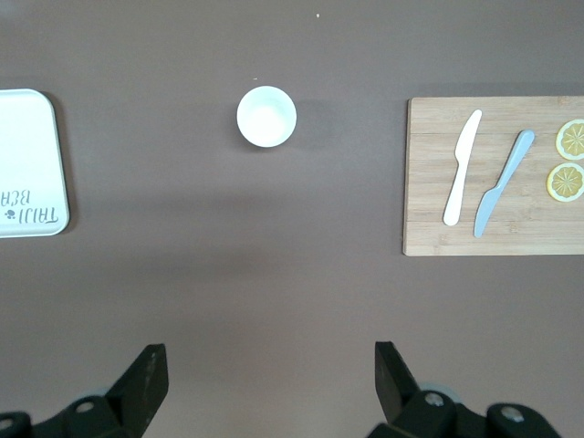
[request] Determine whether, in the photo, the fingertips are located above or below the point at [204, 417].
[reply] In the photo, the fingertips are above the point at [204, 417].
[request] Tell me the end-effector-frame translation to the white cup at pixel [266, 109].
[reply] The white cup at pixel [266, 109] is 1.0 in to the left, 6.9 in up and 14.2 in forward.
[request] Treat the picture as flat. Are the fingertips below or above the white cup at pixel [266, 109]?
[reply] In the picture, the fingertips are below the white cup at pixel [266, 109].
